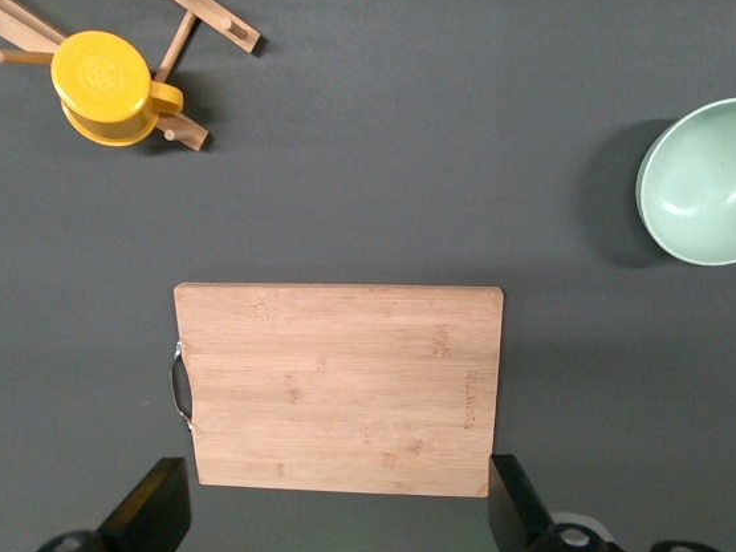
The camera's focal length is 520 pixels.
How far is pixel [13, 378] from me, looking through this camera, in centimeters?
57.9 centimetres
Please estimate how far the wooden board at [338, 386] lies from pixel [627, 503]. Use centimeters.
34.7 centimetres
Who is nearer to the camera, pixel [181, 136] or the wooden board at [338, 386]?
pixel [181, 136]
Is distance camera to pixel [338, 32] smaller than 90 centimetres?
yes
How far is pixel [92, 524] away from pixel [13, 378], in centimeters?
20.5 centimetres
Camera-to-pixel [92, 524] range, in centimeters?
62.2 centimetres
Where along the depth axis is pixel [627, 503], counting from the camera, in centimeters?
55.4 centimetres
